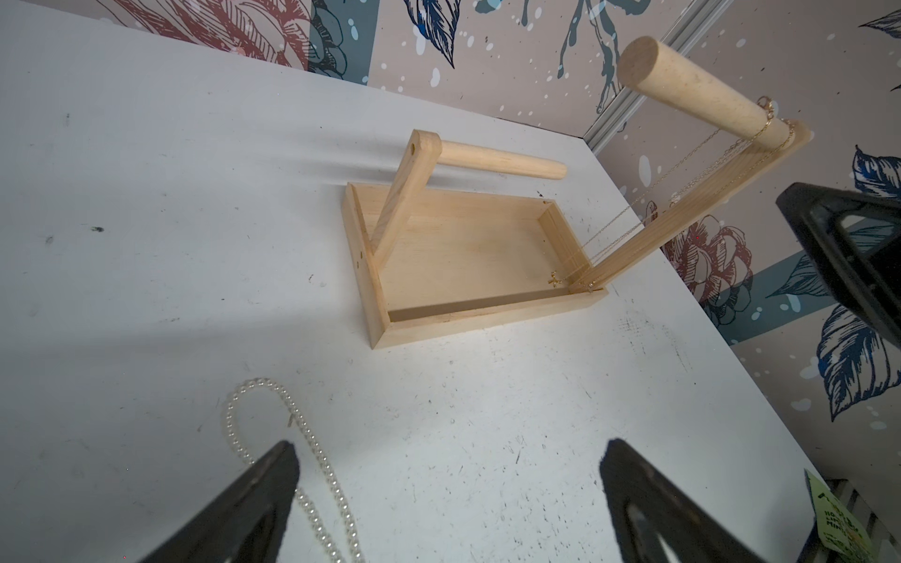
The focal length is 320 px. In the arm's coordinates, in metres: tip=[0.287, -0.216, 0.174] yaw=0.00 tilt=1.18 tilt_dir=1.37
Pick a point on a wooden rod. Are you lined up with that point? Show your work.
Wooden rod: pixel (655, 71)
Where the gripper would land, going straight down: (343, 502)
Error right in the image: about 0.055 m
Error up in the image: about 0.122 m
Image right, in the arm's axes = (cos(yaw), sin(yaw)) = (cos(0.00), sin(0.00)) = (1.000, 0.000)
Image up, in the arm's axes = (-sin(yaw), cos(yaw)) = (0.000, 1.000)
Move = error right * image right + error up * image up = 0.055 * (1.000, 0.000) + 0.122 * (0.000, 1.000) = (0.055, 0.122) m
New position = tip + move = (0.287, -0.216) + (0.055, 0.122) = (0.342, -0.094) m
Distance to move = sqrt(0.055^2 + 0.122^2) = 0.134 m
Lined up (within 0.02 m)? 0.134 >= 0.02, so no
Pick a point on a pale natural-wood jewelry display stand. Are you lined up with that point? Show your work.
Pale natural-wood jewelry display stand: pixel (458, 256)
Where the gripper would land, going straight down: (343, 502)
Error right in the image: about 0.086 m
Error up in the image: about 0.226 m
Image right, in the arm's axes = (cos(yaw), sin(yaw)) = (cos(0.00), sin(0.00)) = (1.000, 0.000)
Image up, in the arm's axes = (-sin(yaw), cos(yaw)) = (0.000, 1.000)
Move = error right * image right + error up * image up = 0.086 * (1.000, 0.000) + 0.226 * (0.000, 1.000) = (0.086, 0.226) m
New position = tip + move = (0.287, -0.216) + (0.086, 0.226) = (0.373, 0.010) m
Distance to move = sqrt(0.086^2 + 0.226^2) = 0.242 m
Lined up (within 0.02 m)? 0.242 >= 0.02, so no
